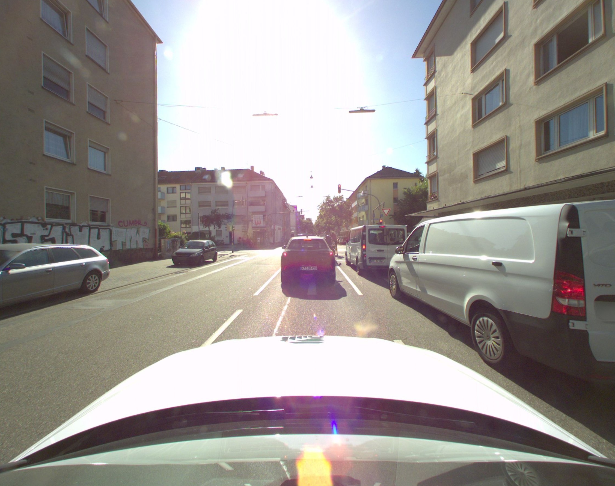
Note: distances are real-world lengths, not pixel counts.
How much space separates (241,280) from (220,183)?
150ft

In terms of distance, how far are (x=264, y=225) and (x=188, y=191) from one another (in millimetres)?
16900

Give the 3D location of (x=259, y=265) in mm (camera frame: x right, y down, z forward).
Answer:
(-2602, 1192, 14147)

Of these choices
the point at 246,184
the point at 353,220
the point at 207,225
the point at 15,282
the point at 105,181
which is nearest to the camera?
the point at 15,282

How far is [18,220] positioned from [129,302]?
7.47m

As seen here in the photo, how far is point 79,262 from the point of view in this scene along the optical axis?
733 centimetres

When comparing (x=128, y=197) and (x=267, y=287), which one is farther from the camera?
(x=128, y=197)

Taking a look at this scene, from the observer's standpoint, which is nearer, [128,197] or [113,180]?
[113,180]

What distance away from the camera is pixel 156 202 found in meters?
18.0

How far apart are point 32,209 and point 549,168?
19.2 metres

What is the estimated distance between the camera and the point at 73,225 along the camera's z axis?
11.8 meters

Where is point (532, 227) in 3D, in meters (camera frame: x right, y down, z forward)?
(2.25, -0.16, 2.74)

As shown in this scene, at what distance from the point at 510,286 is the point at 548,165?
31.1ft

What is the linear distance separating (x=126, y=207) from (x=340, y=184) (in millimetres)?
17677

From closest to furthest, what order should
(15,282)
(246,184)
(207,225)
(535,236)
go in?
(535,236), (15,282), (207,225), (246,184)

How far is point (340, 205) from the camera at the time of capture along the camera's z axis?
5680 cm

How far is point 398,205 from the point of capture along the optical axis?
46.4 meters

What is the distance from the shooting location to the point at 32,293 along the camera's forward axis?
5974mm

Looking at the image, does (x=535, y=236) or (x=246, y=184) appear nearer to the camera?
(x=535, y=236)

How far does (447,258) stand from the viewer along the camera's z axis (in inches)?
163

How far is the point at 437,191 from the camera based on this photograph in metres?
17.3

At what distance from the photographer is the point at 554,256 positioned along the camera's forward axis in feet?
8.03

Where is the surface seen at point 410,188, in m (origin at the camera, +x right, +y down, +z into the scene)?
(19.25, -10.18, 49.99)
